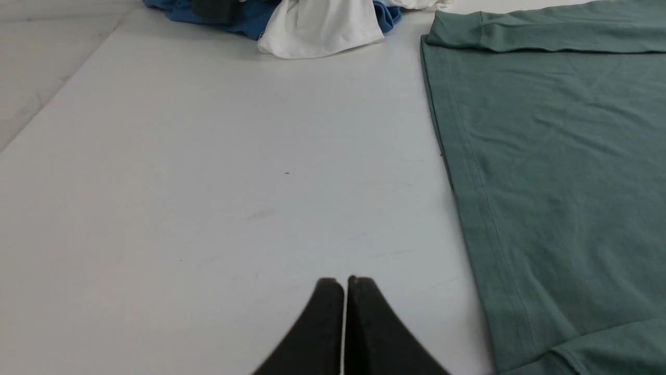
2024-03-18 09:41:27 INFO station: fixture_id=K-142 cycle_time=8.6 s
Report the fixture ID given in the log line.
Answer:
The fixture ID is K-142.
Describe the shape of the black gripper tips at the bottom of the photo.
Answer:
Tapered, narrowing toward the top
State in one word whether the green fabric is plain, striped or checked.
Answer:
Plain
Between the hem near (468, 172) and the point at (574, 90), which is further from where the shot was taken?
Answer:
the point at (574, 90)
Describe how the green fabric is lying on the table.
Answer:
It is spread out mostly flat, with its edges folded over in places.
